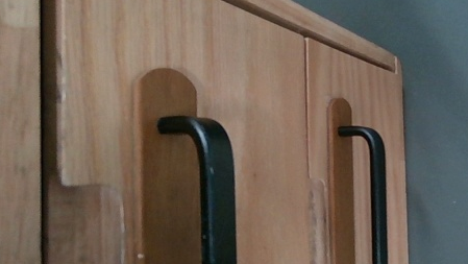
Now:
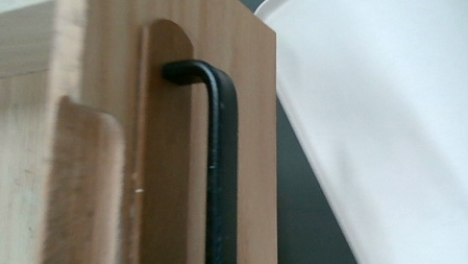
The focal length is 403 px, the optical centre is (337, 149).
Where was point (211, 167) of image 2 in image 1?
moved
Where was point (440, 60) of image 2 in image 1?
out of view
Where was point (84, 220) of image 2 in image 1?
moved
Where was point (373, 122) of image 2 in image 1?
out of view
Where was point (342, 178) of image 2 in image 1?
out of view
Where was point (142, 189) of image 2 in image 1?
moved
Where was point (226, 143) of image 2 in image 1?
moved
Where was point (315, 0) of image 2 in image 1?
out of view
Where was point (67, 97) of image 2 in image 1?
moved
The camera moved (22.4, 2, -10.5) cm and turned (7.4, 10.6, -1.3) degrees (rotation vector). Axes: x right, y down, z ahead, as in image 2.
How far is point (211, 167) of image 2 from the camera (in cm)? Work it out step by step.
In image 1: it moved, so can't triangulate
Estimated depth ≈ 14.9 cm
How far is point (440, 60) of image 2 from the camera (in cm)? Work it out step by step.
In image 1: out of view, so can't triangulate
Estimated depth ≈ 40.2 cm
